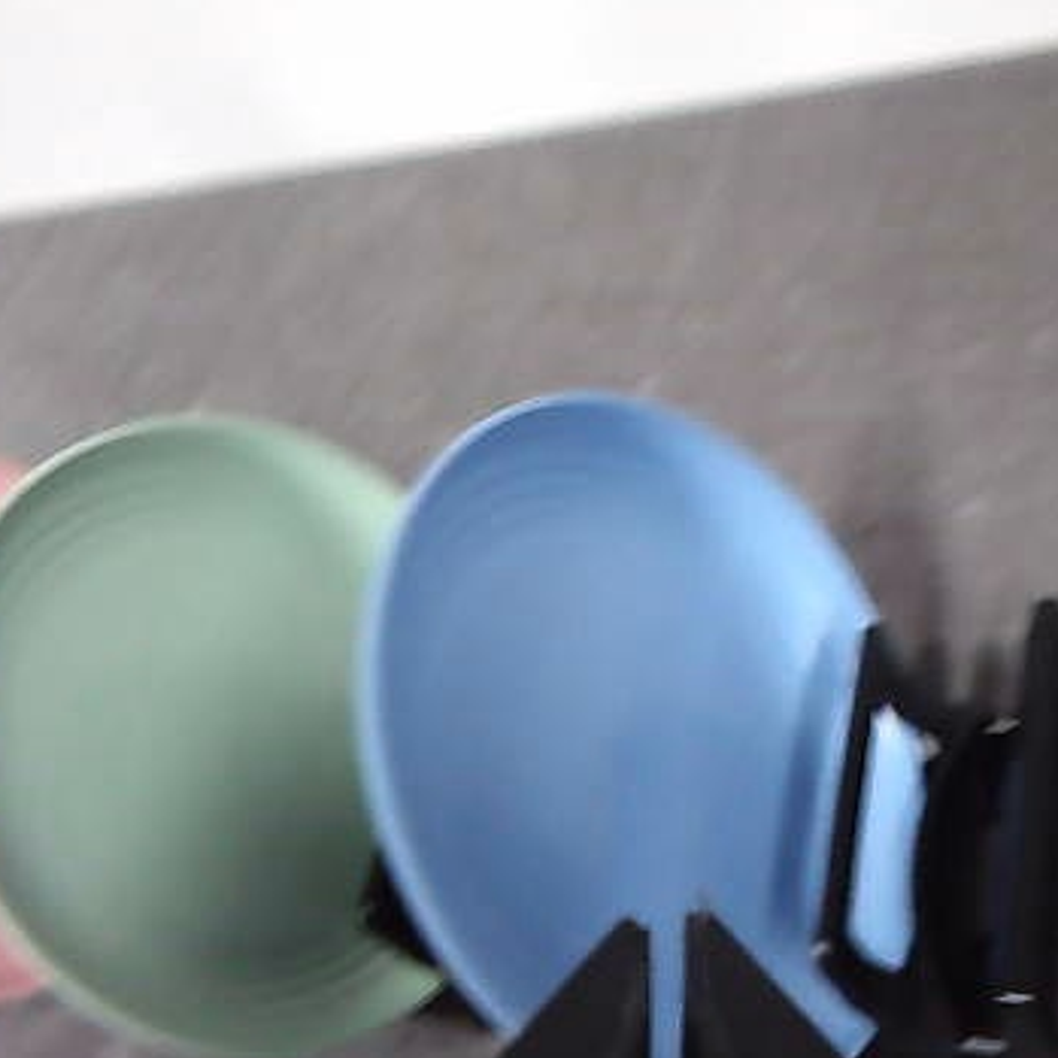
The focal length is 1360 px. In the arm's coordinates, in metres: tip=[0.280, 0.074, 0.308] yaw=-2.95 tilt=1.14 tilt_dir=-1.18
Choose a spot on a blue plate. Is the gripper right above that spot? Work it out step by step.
Blue plate: at (592, 674)
Going straight down, the gripper lands: below the image
Gap right in the image ≈ -0.086 m
Gap up in the image ≈ 0.185 m
Image right, in the arm's axes = (cos(yaw), sin(yaw)) = (cos(-2.95), sin(-2.95)) = (-0.982, -0.190)
Image up, in the arm's axes = (-sin(yaw), cos(yaw)) = (0.190, -0.982)
Move = gap right × image right + gap up × image up = -0.086 × (-0.982, -0.190) + 0.185 × (0.190, -0.982) = (0.120, -0.165) m
New position = tip + move = (0.280, 0.074) + (0.120, -0.165) = (0.400, -0.091) m
Length of the move = √(0.120² + (-0.165)²) = 0.204 m
Lined up (within 0.02 m)? 0.204 ≥ 0.02, so no
